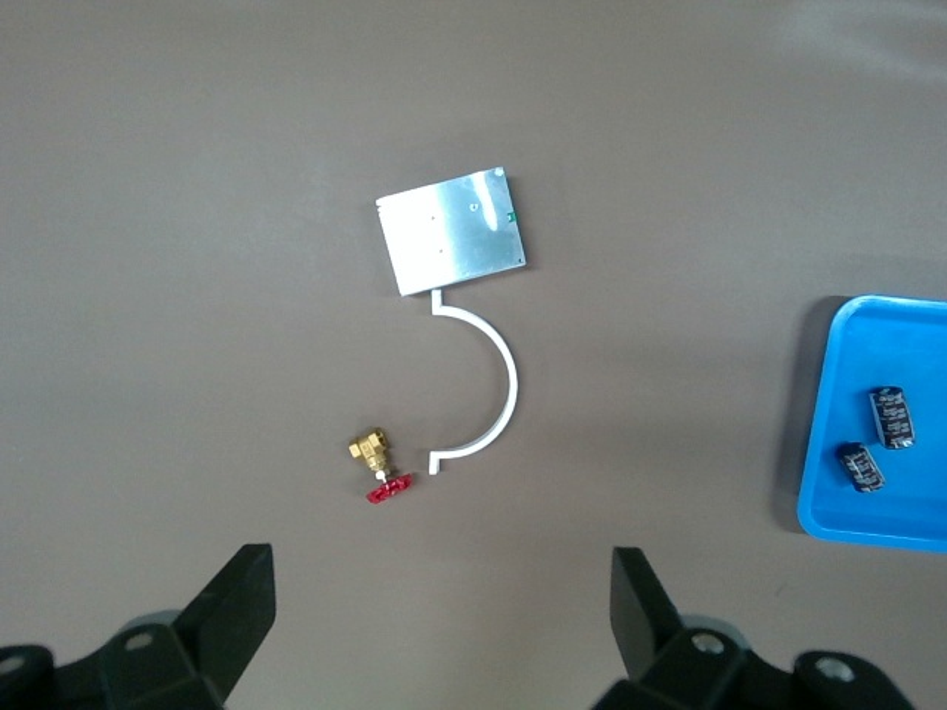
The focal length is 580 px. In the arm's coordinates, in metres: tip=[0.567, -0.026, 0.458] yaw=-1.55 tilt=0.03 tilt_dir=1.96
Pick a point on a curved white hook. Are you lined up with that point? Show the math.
Curved white hook: pixel (438, 309)
Spot straight below the gripper: (480, 376)
Error right in the image ≈ -0.040 m
Error up in the image ≈ 0.074 m
Image right, in the arm's axes = (cos(yaw), sin(yaw)) = (cos(-1.55), sin(-1.55)) = (0.021, -1.000)
Image up, in the arm's axes = (-sin(yaw), cos(yaw)) = (1.000, 0.021)
Move = error right * image right + error up * image up = -0.040 * (0.021, -1.000) + 0.074 * (1.000, 0.021) = (0.073, 0.042) m
New position = tip + move = (0.567, -0.026) + (0.073, 0.042) = (0.640, 0.016) m
Length of the move = sqrt(0.073^2 + 0.042^2) = 0.084 m
Lined up (within 0.02 m)? 0.084 >= 0.02, so no
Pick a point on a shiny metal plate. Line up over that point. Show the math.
Shiny metal plate: pixel (452, 232)
Spot straight below the gripper: (480, 376)
Error right in the image ≈ -0.024 m
Error up in the image ≈ 0.150 m
Image right, in the arm's axes = (cos(yaw), sin(yaw)) = (cos(-1.55), sin(-1.55)) = (0.021, -1.000)
Image up, in the arm's axes = (-sin(yaw), cos(yaw)) = (1.000, 0.021)
Move = error right * image right + error up * image up = -0.024 * (0.021, -1.000) + 0.150 * (1.000, 0.021) = (0.149, 0.027) m
New position = tip + move = (0.567, -0.026) + (0.149, 0.027) = (0.716, 0.001) m
Length of the move = sqrt(0.149^2 + 0.027^2) = 0.151 m
Lined up to begin with (within 0.02 m)? 0.151 >= 0.02, so no
